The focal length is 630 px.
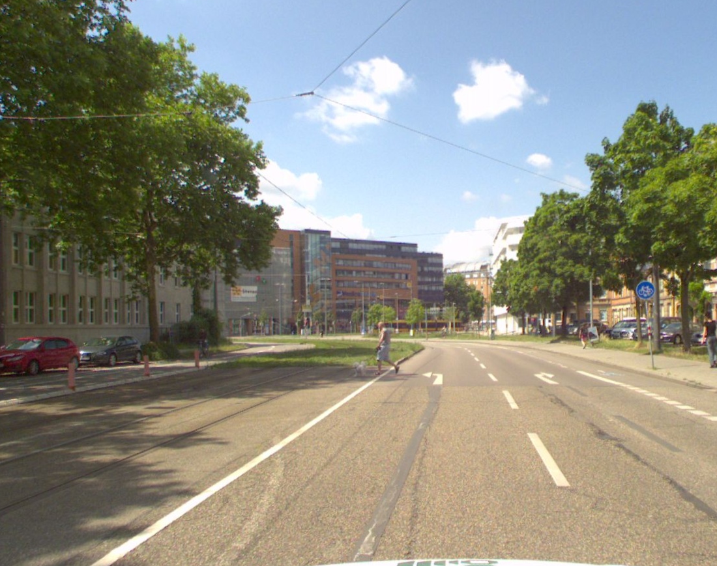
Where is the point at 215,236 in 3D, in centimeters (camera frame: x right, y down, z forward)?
(-880, -284, 4214)

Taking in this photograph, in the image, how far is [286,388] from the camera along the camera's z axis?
1640cm

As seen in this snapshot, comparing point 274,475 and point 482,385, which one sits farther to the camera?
point 482,385

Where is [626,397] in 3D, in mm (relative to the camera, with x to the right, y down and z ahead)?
(5747, 2414, 12711)

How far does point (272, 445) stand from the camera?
28.1ft

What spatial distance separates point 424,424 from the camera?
32.2 ft

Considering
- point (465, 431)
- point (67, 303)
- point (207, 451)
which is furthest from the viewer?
point (67, 303)

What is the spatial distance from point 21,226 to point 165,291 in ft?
61.2

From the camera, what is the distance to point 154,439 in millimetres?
9406

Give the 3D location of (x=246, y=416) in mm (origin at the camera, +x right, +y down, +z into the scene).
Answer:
(-1883, 2340, 11359)

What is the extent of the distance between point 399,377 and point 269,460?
37.3 feet

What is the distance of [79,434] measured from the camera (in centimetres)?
1002

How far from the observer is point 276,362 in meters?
27.1

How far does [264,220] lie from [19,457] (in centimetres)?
2897

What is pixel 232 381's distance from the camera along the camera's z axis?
18847 mm

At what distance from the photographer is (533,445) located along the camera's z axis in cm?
784

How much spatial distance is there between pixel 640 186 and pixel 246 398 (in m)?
14.5

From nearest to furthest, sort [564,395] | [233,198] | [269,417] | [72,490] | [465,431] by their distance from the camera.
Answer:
1. [72,490]
2. [465,431]
3. [269,417]
4. [564,395]
5. [233,198]

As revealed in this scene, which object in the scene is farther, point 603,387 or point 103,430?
point 603,387

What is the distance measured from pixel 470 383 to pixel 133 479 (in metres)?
10.5

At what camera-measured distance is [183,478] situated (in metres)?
6.79

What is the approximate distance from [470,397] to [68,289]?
39454mm

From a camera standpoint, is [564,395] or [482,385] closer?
[564,395]
